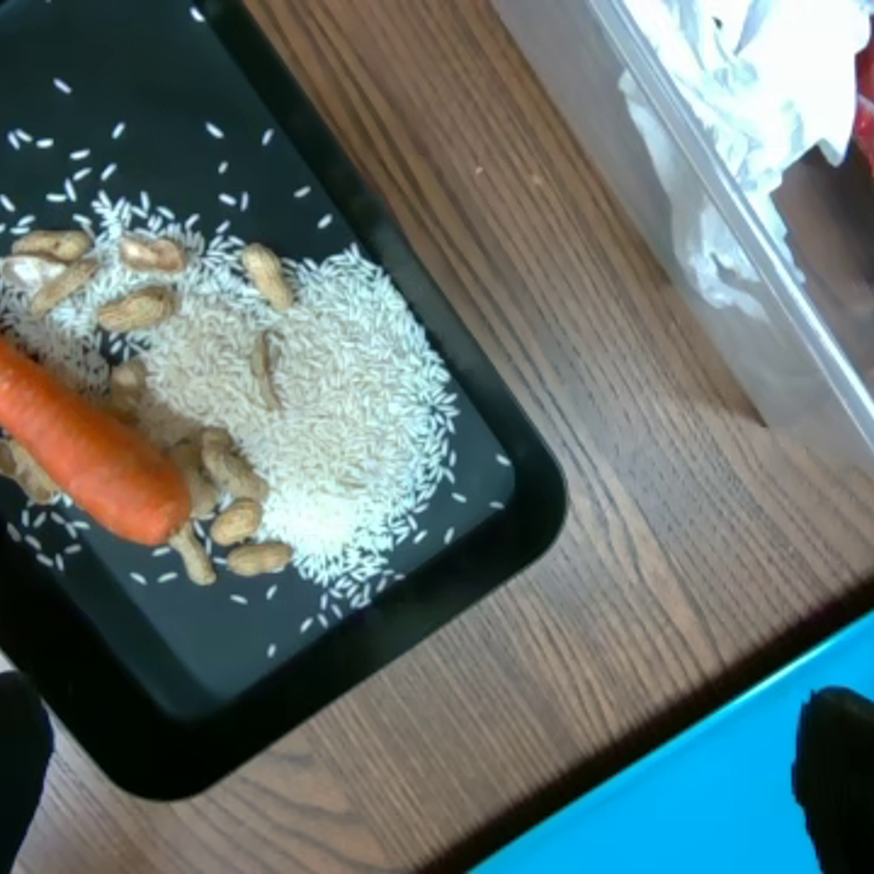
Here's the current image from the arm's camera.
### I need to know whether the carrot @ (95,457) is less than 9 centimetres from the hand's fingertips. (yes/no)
no

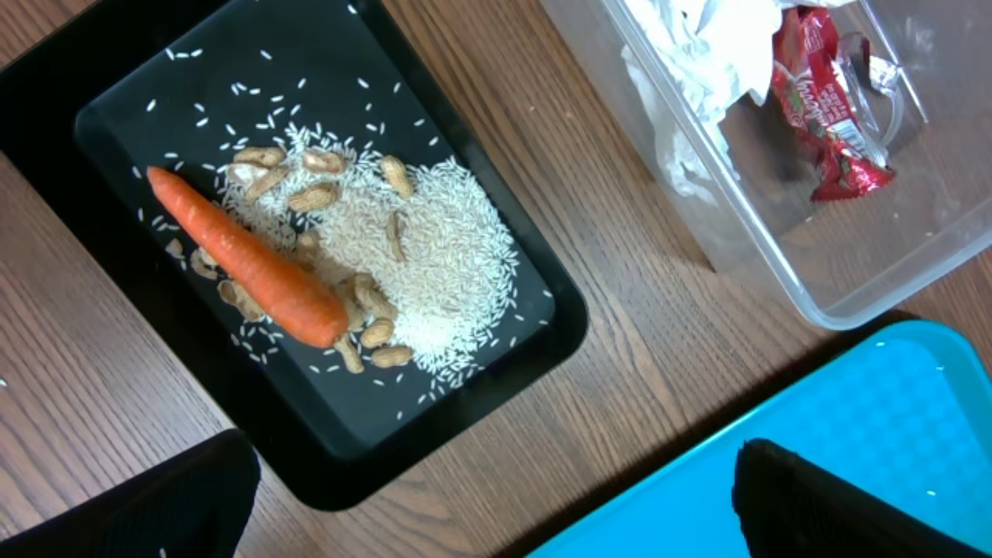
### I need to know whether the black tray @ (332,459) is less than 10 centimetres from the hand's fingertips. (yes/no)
no

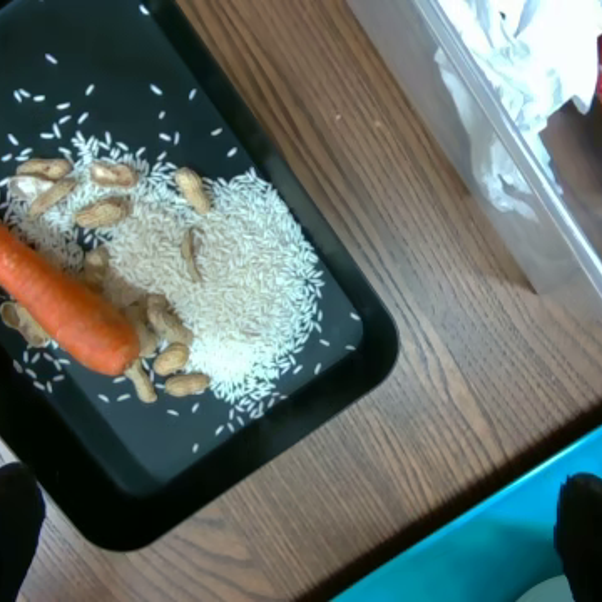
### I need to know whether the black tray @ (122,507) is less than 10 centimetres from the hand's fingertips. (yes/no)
no

